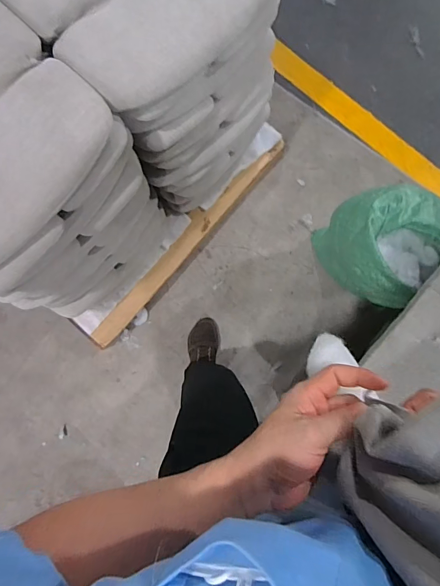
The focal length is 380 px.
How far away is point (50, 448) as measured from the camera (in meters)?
1.291

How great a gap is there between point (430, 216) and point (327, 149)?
2.763 feet

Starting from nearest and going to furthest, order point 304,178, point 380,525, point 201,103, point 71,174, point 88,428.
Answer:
point 380,525 → point 71,174 → point 201,103 → point 88,428 → point 304,178

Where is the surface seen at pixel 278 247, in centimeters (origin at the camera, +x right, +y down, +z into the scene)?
(21.4, -17.4, 142.5)

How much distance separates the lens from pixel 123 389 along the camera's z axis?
133.3 cm

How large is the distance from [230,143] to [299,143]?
0.553m

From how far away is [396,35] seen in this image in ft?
4.958

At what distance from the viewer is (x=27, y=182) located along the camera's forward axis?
23.33 inches

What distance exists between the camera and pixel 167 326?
136.6cm

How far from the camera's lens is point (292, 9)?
1.594 meters

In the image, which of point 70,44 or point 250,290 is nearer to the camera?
point 70,44

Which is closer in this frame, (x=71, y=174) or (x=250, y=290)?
(x=71, y=174)

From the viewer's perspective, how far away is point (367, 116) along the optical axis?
153.0 cm

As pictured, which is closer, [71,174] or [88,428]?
[71,174]

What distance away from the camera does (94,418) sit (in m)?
1.316

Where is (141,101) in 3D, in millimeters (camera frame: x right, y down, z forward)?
(-140, -340, 642)

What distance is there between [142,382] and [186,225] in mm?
576

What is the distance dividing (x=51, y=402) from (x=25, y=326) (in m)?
0.296

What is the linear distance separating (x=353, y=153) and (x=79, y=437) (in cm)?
145.4

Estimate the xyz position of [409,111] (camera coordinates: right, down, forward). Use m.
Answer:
(0.784, -0.762, 1.575)

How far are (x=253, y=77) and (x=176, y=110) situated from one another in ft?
0.786

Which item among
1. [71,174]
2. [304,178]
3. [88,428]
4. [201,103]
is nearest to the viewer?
[71,174]

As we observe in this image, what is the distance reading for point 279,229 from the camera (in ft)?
4.672
